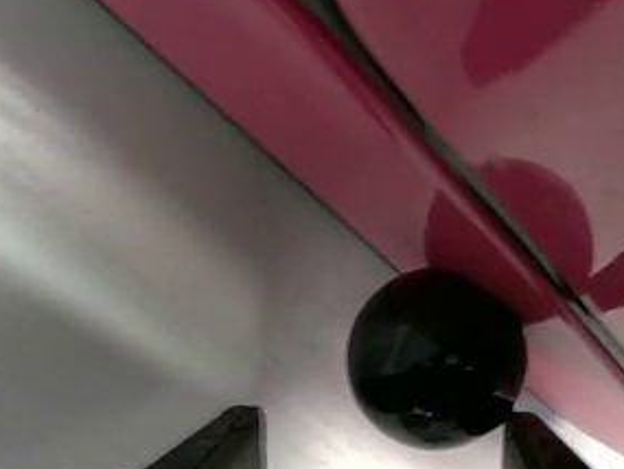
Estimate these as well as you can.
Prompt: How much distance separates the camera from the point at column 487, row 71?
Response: Roughly 87 millimeters.

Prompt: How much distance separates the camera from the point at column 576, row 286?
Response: Roughly 119 millimeters.

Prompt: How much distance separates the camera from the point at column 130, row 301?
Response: Roughly 148 millimeters.

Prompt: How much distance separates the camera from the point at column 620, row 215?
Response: Roughly 95 millimeters.

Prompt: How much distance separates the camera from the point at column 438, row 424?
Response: Roughly 137 millimeters.

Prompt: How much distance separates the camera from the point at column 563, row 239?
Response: Roughly 109 millimeters.

